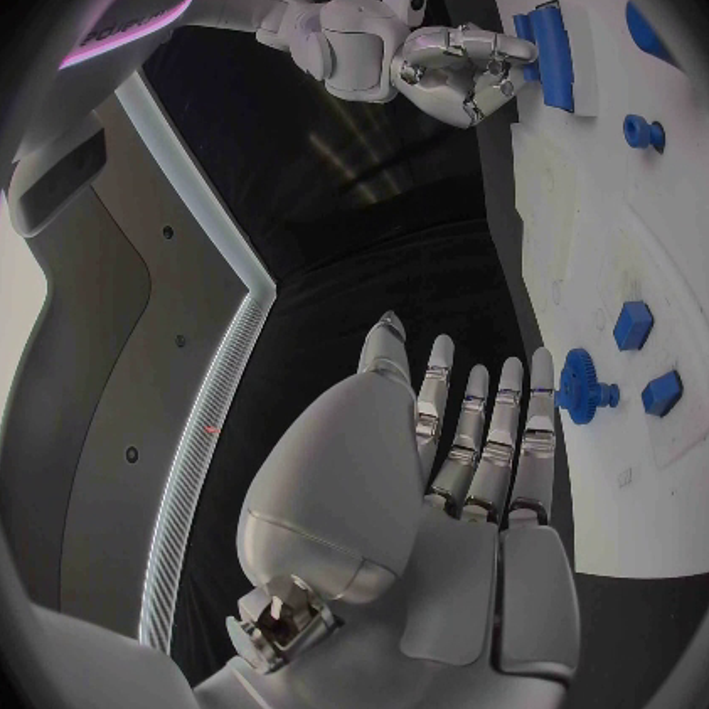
**Give me the range from the camera to point (499,184).**
33.4cm.

**Range to point (312,236)?**
154.2cm.

**Can you measure point (559,396) to point (226,347)?**
194.0cm.

**Find the depth of point (352,123).**
90.3cm.

**As seen in the photo, which lies farther from the camera: point (226,347) or point (401,243)?**
Point (226,347).

**Which object lies further away from the lens, point (559,396) or point (300,160)?**
Point (300,160).

**Taking depth into account, what's the distance between point (401,243) and point (300,160)?**
71.0cm.

**Work out how far point (352,123) is from point (312,236).**
73.2cm.

